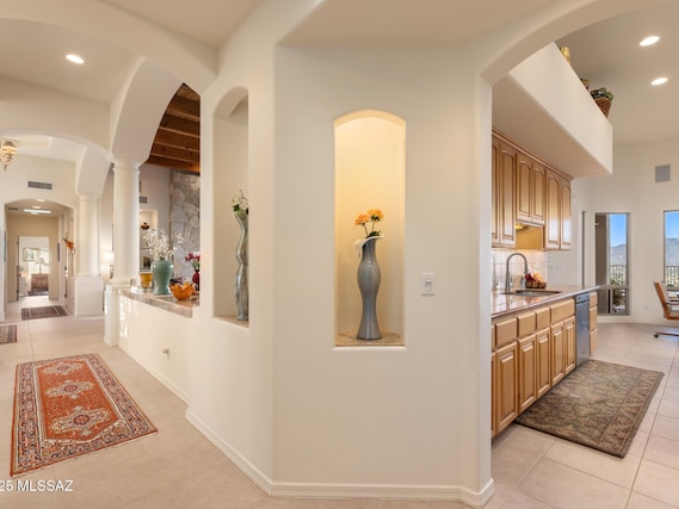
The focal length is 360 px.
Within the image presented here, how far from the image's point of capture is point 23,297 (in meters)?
12.4

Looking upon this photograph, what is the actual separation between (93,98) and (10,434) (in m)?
4.06

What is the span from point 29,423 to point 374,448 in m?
2.68

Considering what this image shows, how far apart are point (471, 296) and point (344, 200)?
1.02 metres

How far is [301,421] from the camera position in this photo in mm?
1969

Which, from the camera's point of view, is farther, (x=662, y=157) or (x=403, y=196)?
(x=662, y=157)

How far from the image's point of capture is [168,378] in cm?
352

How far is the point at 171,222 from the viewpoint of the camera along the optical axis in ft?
28.9

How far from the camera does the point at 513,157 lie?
355 cm

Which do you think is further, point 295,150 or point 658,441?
point 658,441

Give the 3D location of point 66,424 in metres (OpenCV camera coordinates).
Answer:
(-2.05, 1.28, 2.79)

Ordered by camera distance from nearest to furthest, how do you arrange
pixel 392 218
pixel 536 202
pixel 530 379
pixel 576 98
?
pixel 392 218, pixel 530 379, pixel 576 98, pixel 536 202

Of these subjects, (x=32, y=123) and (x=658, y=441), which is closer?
(x=658, y=441)

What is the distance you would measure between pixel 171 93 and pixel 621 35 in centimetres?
474

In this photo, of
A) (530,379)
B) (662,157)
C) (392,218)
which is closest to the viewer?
(392,218)

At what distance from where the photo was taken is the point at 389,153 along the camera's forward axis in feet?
7.55

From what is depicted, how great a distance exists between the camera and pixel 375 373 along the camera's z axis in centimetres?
194

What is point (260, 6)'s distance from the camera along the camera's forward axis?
6.90 ft

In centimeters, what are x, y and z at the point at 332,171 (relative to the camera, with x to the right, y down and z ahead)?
(-4, -46, 198)

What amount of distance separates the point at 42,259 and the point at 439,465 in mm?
19136

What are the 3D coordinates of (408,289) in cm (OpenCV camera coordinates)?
(38, 19, 196)

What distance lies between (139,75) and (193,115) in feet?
4.14

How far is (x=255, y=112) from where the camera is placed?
2.11 meters
